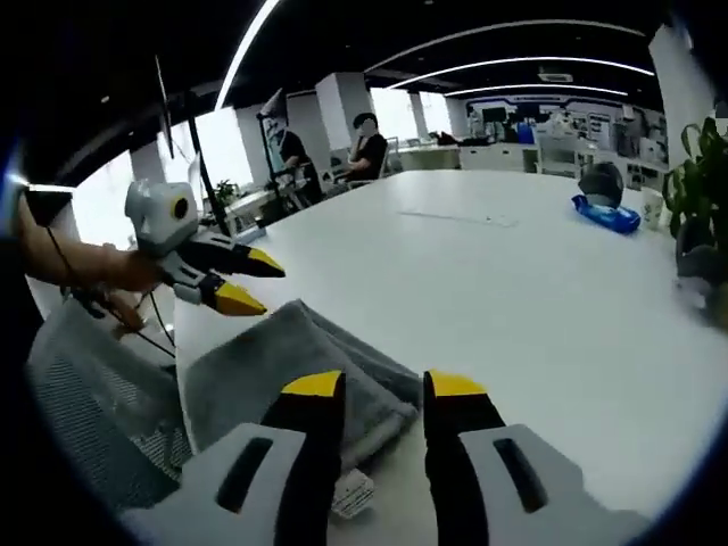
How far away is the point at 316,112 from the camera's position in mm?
4340

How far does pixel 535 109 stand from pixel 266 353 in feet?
20.787

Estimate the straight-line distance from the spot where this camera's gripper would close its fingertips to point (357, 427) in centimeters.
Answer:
5.7

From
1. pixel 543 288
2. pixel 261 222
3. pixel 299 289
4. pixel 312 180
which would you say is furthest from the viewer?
pixel 312 180

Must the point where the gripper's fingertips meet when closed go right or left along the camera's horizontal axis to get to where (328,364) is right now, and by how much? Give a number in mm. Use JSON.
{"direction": "left", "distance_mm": 52}

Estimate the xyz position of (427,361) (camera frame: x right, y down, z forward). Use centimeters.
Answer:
(4.4, 8.5, 19.7)

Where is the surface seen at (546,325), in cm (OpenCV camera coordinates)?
(16.9, 6.1, 19.2)

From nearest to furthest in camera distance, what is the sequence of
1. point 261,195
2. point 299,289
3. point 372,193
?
point 299,289
point 372,193
point 261,195

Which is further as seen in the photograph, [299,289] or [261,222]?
[261,222]

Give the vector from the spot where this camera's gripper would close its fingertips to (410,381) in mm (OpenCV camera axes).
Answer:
(12, 27, 26)

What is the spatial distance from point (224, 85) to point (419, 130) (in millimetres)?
4739

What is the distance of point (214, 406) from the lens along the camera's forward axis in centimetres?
15.0

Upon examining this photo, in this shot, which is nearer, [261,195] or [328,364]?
[328,364]

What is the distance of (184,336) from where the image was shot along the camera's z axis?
301 millimetres

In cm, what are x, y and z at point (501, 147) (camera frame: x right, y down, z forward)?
(133.0, -126.2, 212.5)

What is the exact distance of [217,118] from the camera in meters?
3.228

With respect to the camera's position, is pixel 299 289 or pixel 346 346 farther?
pixel 299 289

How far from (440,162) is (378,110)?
2906 millimetres

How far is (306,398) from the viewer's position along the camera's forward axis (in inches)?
3.14

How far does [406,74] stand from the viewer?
4.216 meters

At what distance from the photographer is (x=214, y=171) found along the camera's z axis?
348.9cm

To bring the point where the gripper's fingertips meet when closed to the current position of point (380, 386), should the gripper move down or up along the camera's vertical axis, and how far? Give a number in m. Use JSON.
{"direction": "down", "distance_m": 0.032}

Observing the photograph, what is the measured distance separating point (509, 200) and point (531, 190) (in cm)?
14.6

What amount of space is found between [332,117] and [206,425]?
4.905 metres

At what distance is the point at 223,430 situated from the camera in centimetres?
13.0

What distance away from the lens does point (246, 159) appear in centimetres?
388.1

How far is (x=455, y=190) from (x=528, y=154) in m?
2.124
